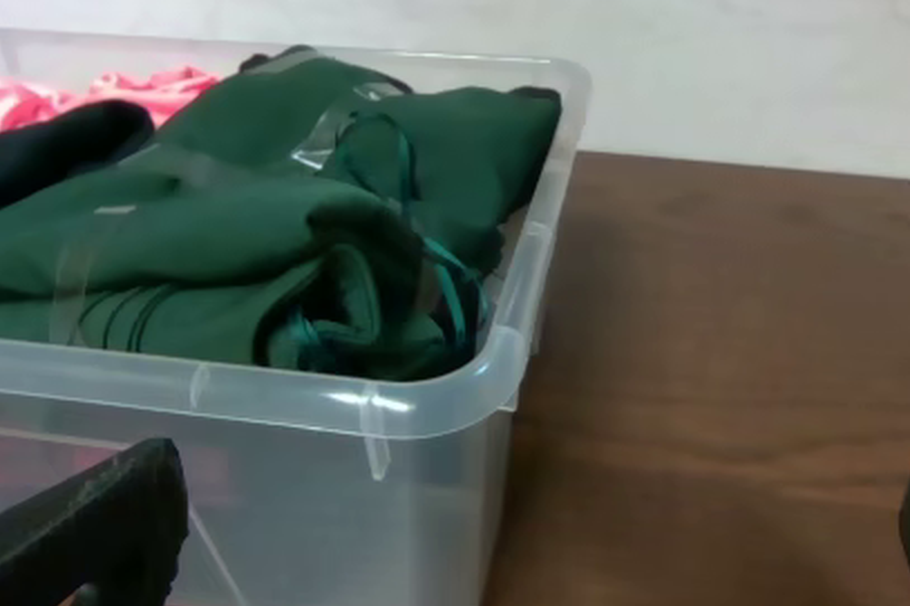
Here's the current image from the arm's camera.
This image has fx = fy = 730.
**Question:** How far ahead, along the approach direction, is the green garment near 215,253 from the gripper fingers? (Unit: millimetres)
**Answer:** The green garment near 215,253 is 84 millimetres ahead.

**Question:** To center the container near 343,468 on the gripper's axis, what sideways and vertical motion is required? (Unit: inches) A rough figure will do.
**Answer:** Go 2 inches to the left and 2 inches down.

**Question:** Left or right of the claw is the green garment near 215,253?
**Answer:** Left!

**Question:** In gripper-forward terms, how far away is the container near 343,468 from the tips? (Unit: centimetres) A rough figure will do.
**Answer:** Approximately 7 centimetres.

